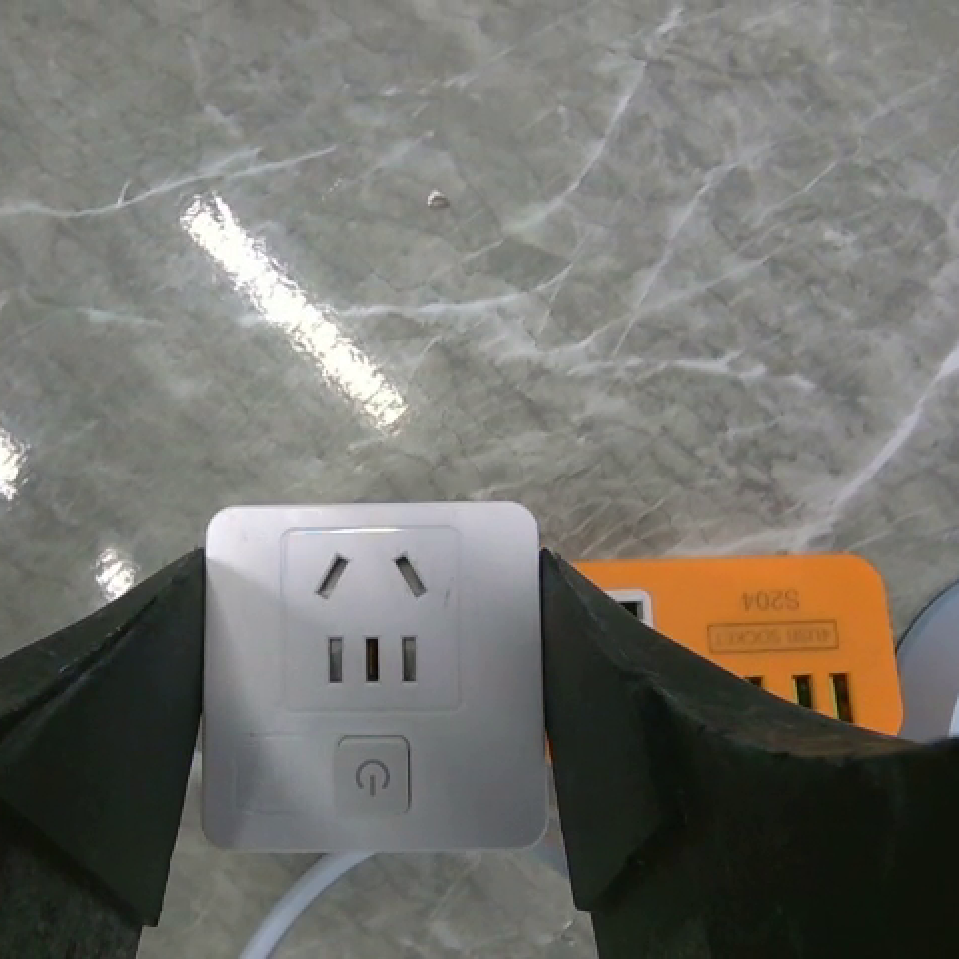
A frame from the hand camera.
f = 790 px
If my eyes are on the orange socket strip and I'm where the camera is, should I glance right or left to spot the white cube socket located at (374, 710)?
left
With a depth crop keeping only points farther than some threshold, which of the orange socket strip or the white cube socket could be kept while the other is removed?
the orange socket strip
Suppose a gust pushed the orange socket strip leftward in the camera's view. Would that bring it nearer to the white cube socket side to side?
yes
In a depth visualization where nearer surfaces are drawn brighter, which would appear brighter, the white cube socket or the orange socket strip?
the white cube socket
